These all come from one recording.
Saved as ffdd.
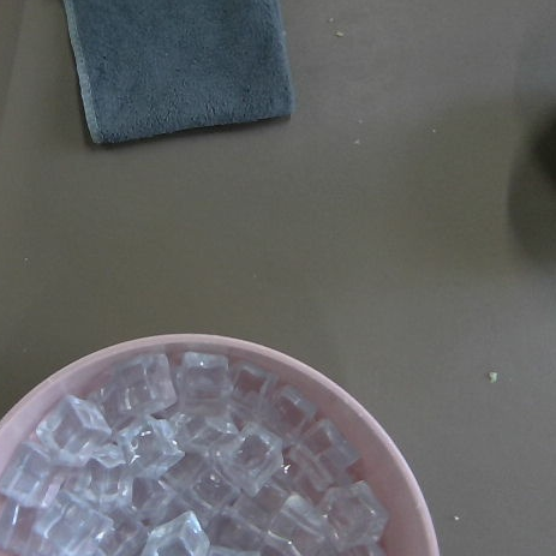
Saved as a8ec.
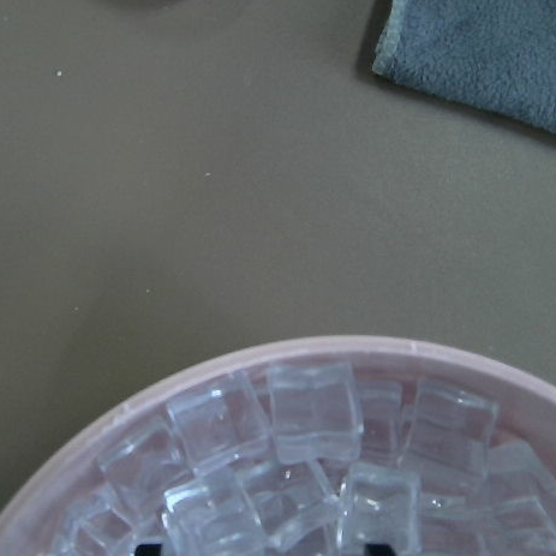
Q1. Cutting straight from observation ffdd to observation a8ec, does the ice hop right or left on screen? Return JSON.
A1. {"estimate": "right"}

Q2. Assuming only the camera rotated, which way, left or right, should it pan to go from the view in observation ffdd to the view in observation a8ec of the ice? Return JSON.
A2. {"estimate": "left"}

